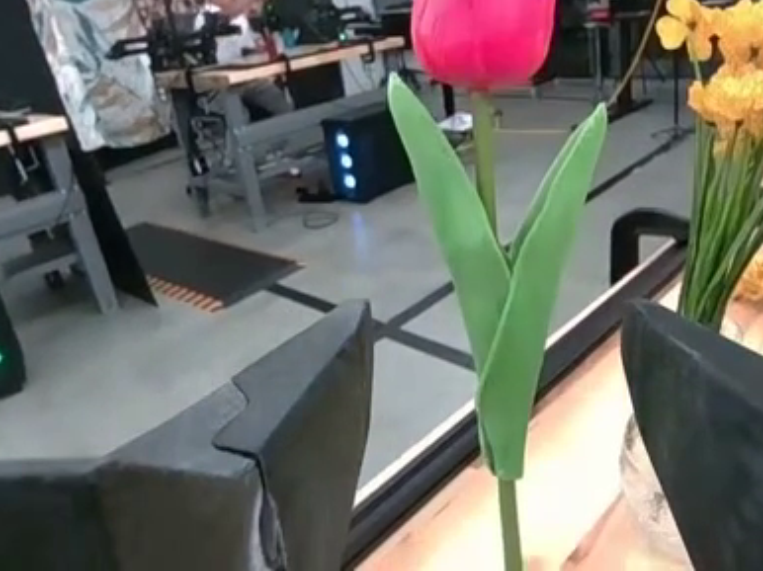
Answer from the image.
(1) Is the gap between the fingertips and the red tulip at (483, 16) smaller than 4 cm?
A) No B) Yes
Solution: A
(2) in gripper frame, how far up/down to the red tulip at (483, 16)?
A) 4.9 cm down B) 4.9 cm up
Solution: B
